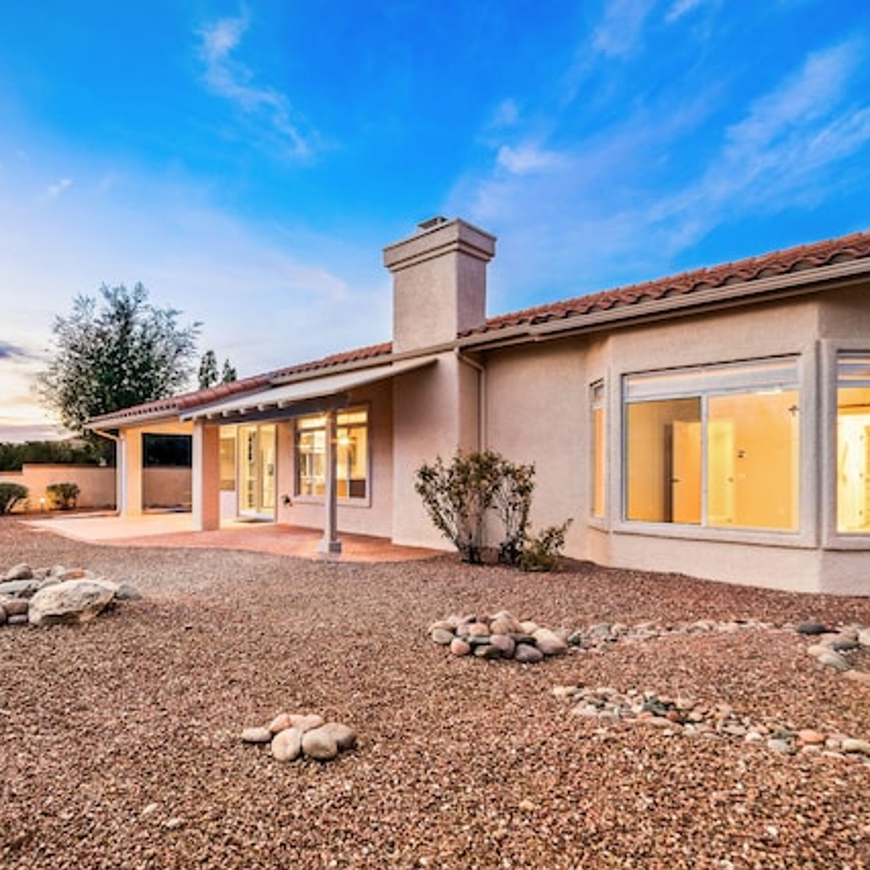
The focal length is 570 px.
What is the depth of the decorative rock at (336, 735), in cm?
396.1
